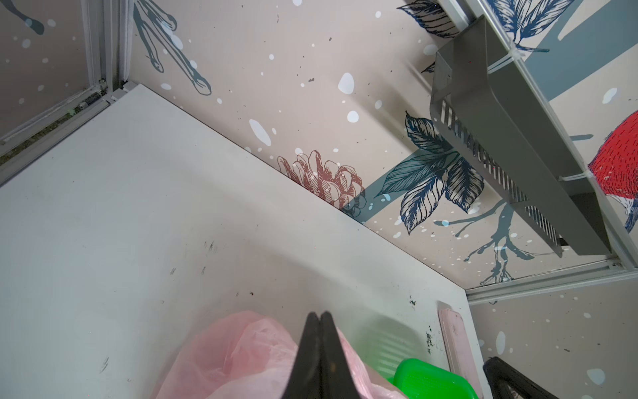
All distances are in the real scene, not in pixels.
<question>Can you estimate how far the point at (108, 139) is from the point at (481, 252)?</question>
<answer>About 93.4 cm.</answer>
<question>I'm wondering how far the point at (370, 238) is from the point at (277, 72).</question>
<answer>About 45.0 cm.</answer>
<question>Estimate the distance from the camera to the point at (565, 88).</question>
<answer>About 35.5 cm.</answer>
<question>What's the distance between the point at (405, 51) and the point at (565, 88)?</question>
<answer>About 26.3 cm.</answer>
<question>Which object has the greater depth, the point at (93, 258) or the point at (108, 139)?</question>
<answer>The point at (108, 139).</answer>
